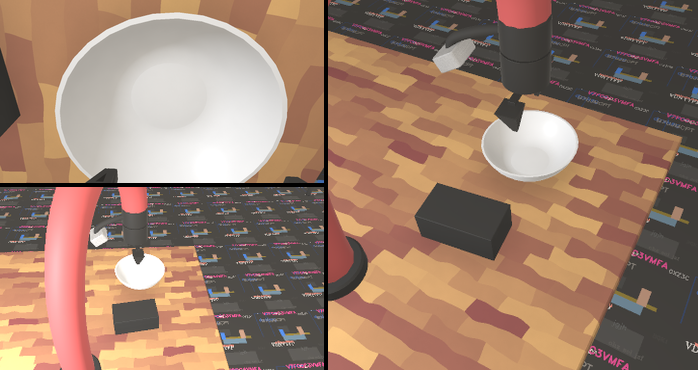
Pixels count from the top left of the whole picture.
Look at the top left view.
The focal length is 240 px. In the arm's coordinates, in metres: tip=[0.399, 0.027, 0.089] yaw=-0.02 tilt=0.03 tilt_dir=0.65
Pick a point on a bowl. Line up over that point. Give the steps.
Bowl: pixel (171, 102)
Where the gripper would land: (184, 90)
Error right in the image ≈ -0.009 m
Error up in the image ≈ -0.011 m
Image right, in the arm's axes = (cos(yaw), sin(yaw)) = (cos(-0.02), sin(-0.02)) = (1.000, -0.020)
Image up, in the arm's axes = (-sin(yaw), cos(yaw)) = (0.020, 1.000)
Move = error right · image right + error up · image up = -0.009 · (1.000, -0.020) + (-0.011) · (0.020, 1.000) = (-0.009, -0.011) m
New position = tip + move = (0.399, 0.027) + (-0.009, -0.011) = (0.390, 0.016) m
Distance to move = √((-0.009)² + (-0.011)²) = 0.014 m
Lined up already (within 0.02 m)? 0.014 < 0.02, so yes
